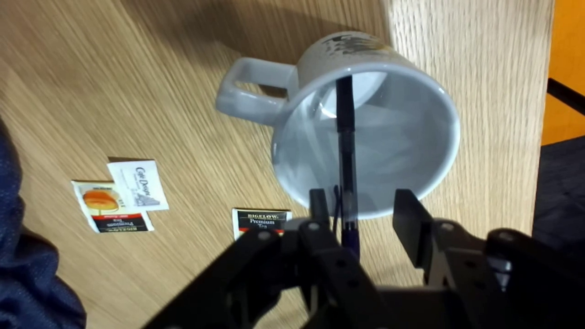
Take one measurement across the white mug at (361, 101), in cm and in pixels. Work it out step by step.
Real size ~ 8.1 cm
Edges: (275, 174), (409, 62)
Size in pixels = sqrt((409 - 275)**2 + (174 - 62)**2) = 175 px
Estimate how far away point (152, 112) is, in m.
0.25
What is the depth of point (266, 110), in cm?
15.9
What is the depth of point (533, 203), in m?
0.30
